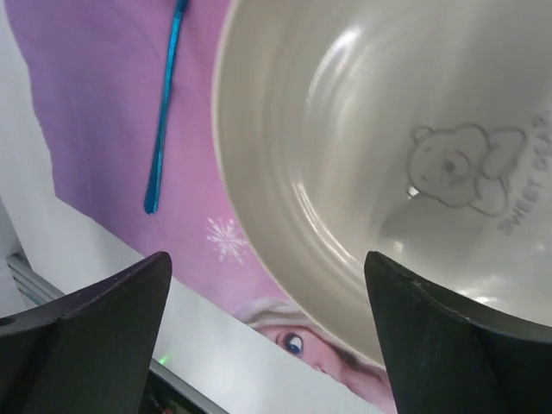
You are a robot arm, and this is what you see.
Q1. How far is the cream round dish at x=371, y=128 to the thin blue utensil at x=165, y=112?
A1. 11.6 cm

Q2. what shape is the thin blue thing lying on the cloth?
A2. long and narrow, like a stick

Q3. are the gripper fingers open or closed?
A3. open

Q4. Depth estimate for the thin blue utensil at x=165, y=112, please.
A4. 18.8 cm

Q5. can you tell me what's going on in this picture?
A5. a gripper's two dark fingers are over a white table with a pinkish-purple printed cloth, a thin blue utensil and a big cream dish with a bear drawing on it.

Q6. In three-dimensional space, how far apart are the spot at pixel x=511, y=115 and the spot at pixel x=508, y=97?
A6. 0.6 cm

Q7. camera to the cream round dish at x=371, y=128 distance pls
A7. 13.3 cm

